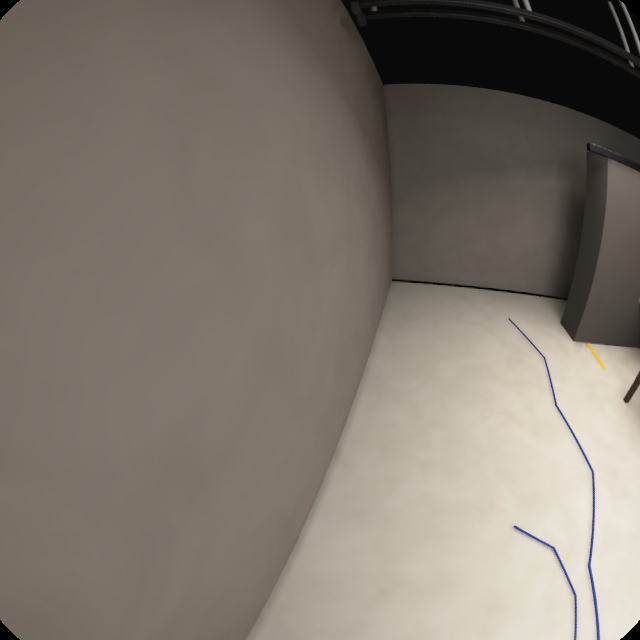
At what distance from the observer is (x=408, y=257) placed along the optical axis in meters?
3.383

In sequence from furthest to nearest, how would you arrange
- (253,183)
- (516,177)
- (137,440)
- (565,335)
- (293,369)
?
(516,177) > (565,335) > (293,369) > (253,183) > (137,440)

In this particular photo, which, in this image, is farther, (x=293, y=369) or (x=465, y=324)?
(x=465, y=324)

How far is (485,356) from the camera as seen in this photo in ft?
6.383

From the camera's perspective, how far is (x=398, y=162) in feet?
9.192

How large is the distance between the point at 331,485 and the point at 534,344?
2243 mm

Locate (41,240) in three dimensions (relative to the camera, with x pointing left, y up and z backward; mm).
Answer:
(279, 80, -149)

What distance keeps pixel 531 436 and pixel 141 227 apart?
2017 mm

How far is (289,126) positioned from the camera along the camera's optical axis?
0.574 meters

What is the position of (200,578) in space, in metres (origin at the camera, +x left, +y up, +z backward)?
(0.273, -0.591, -0.351)

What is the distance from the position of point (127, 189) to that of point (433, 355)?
7.287 feet

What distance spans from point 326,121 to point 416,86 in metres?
2.771

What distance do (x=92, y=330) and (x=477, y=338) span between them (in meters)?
2.625

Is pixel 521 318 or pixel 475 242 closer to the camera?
pixel 521 318

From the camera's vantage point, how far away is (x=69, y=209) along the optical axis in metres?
0.173

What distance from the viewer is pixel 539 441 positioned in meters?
1.136

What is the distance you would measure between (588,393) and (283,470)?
237.0 centimetres

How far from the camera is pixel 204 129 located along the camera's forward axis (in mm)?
328

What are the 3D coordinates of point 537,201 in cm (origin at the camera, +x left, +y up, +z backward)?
(-277.2, 151.0, -232.2)

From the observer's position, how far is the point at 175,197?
1.033 ft

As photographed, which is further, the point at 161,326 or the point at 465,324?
the point at 465,324

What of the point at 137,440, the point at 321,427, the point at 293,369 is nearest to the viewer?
the point at 137,440

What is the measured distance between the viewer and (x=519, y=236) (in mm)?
2646
